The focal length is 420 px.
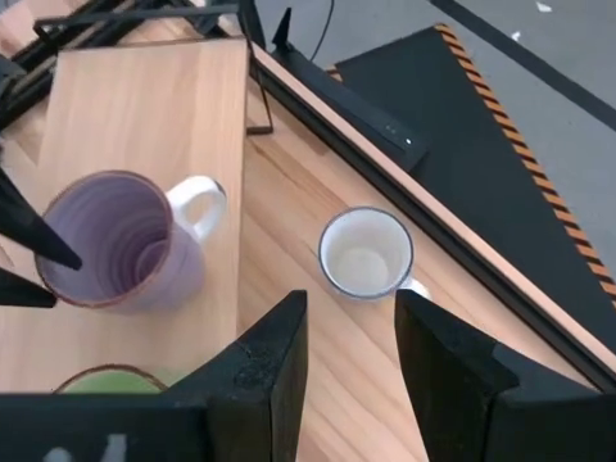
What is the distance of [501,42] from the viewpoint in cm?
163.9

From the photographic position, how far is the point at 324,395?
449mm

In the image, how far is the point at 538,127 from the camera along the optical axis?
1520 millimetres

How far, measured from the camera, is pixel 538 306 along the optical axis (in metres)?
0.442

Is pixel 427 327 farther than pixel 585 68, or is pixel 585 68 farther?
pixel 585 68

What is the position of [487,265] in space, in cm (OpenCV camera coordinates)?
(20.0, 3.8, 46.2)

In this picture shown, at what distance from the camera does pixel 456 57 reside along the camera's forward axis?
1595 mm

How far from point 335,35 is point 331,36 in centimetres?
1.7

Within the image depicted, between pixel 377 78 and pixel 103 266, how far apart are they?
4.919ft

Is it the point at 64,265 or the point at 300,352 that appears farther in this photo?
the point at 64,265

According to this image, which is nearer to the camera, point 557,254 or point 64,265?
point 64,265

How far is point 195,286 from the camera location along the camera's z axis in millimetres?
333

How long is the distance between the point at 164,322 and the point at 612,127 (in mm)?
1761

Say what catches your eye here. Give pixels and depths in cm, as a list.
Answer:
- white-silver mug (366, 252): 38.8 cm

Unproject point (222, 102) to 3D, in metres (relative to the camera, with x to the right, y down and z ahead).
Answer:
(-0.081, -0.123, 0.398)

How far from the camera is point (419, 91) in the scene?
1559mm

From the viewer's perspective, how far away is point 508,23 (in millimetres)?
1663

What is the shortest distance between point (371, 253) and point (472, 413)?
1.063 feet
